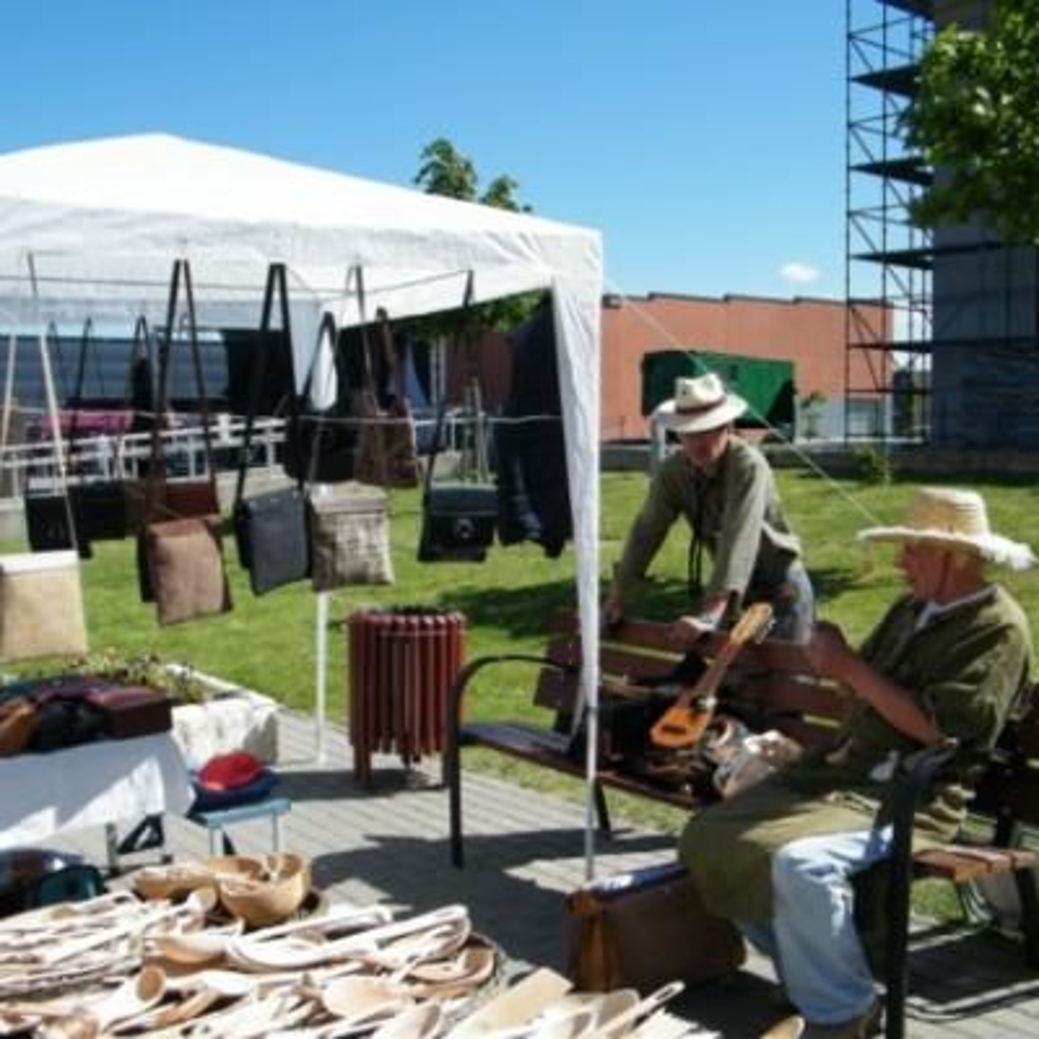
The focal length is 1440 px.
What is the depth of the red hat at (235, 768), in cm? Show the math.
Edges: (196, 777), (265, 764)
True size ≈ 24.3 cm
Size in pixels = √((265 − 196)² + (777 − 764)²) = 70 px
Depth = focal length × true size / size in pixels = 1440 × 24.3 / 70 = 499.9 cm
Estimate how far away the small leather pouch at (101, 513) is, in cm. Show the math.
Edges: (97, 480), (107, 540)
True size ≈ 26.3 cm
Size in pixels = √((107 − 97)² + (540 − 480)²) = 61 px
Depth = focal length × true size / size in pixels = 1440 × 26.3 / 61 = 620.9 cm
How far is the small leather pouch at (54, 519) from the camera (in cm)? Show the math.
Edges: (68, 488), (68, 550)
True size ≈ 27.0 cm
Size in pixels = 550 − 488 = 62 px
Depth = focal length × true size / size in pixels = 1440 × 27.0 / 62 = 627.1 cm
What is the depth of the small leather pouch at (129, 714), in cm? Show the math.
Edges: (86, 704), (173, 704)
True size ≈ 27.4 cm
Size in pixels = 173 − 86 = 87 px
Depth = focal length × true size / size in pixels = 1440 × 27.4 / 87 = 453.5 cm
